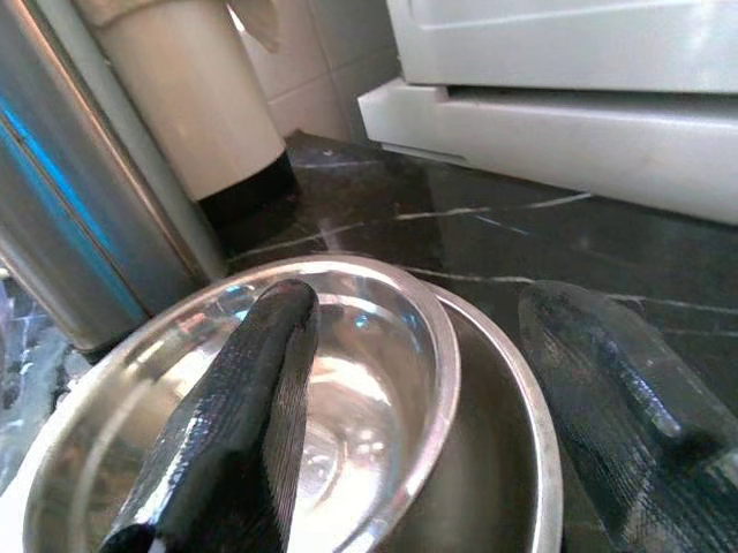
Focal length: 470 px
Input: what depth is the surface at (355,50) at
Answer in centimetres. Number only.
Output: 59.0
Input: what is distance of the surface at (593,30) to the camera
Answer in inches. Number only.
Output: 10.9
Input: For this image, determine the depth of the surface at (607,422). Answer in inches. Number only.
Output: 2.7
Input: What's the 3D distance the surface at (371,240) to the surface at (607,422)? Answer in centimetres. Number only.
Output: 25.4
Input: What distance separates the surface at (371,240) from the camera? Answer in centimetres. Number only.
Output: 31.6
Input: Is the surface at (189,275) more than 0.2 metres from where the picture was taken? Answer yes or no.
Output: yes
